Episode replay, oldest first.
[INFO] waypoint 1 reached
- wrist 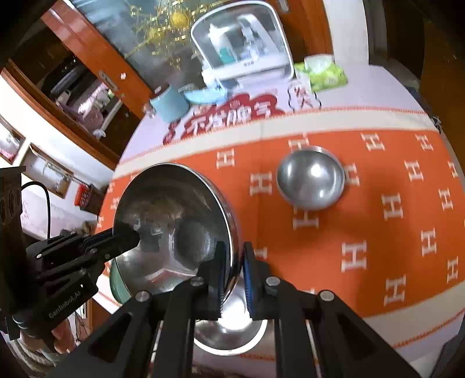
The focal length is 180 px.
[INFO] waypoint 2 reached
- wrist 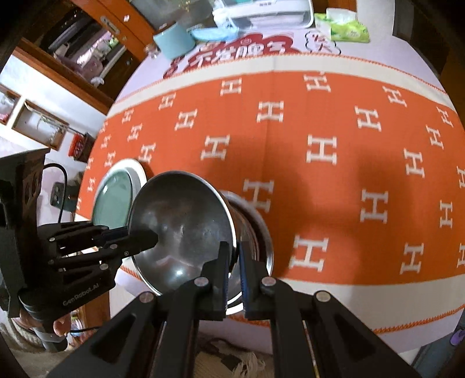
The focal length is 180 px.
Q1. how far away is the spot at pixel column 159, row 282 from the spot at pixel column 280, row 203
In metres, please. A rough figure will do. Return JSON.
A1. {"result_m": 0.17}

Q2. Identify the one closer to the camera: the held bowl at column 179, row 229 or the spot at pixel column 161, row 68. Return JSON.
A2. {"result": "held bowl at column 179, row 229"}

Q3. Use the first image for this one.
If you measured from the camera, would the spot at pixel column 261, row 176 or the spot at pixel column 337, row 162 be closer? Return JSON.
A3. {"result": "spot at pixel column 337, row 162"}

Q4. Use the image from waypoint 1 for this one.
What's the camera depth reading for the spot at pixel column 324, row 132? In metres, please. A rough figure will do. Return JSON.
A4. {"result_m": 0.33}

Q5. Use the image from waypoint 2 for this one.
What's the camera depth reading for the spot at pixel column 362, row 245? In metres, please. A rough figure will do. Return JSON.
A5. {"result_m": 0.18}

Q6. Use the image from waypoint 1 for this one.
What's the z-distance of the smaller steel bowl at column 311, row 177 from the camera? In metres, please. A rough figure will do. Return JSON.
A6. {"result_m": 0.28}

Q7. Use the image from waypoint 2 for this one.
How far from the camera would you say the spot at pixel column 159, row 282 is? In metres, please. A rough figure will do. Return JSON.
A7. {"result_m": 0.15}

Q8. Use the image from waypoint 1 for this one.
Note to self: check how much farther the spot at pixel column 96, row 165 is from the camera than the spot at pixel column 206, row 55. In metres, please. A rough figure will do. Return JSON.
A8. {"result_m": 0.81}

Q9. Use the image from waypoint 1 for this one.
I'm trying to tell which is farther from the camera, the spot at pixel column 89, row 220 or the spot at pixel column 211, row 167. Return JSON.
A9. {"result": "spot at pixel column 89, row 220"}

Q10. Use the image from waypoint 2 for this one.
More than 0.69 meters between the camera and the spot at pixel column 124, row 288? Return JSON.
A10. {"result": false}

